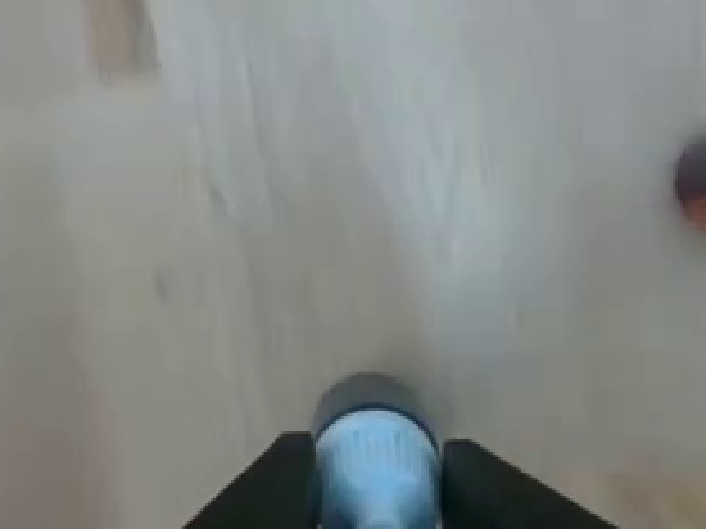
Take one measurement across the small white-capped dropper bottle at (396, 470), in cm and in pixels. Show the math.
Real span ~ 1.4 cm
Opposite edges: (322, 475), (438, 468)
Apparent span = sqrt((438 - 322)**2 + (475 - 468)**2) = 116 px
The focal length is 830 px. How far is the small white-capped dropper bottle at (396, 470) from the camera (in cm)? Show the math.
Distance = focal length * real span / apparent span = 830 * 1.4 / 116 = 10.0 cm
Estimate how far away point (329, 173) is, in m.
0.14
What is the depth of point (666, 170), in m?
0.14
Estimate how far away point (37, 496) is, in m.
0.14
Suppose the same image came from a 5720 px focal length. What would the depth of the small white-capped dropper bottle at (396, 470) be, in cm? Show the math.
Distance = focal length * real span / apparent span = 5720 * 1.4 / 116 = 69.0 cm
